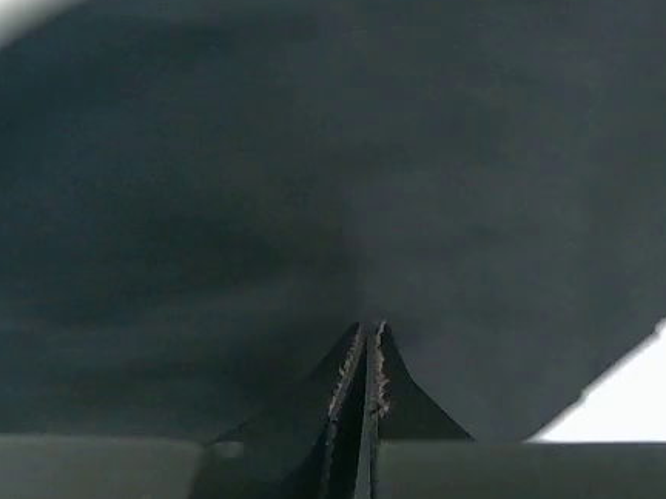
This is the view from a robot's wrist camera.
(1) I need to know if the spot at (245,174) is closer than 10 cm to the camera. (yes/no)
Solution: no
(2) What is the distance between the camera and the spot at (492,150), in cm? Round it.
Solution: Estimated at 19 cm.
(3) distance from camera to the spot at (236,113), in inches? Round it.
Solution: It's about 6 in away.
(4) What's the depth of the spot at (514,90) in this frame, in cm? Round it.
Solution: Around 18 cm.
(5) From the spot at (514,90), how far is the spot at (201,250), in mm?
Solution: Roughly 103 mm in a straight line.
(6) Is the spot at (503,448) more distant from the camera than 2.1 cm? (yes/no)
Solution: yes
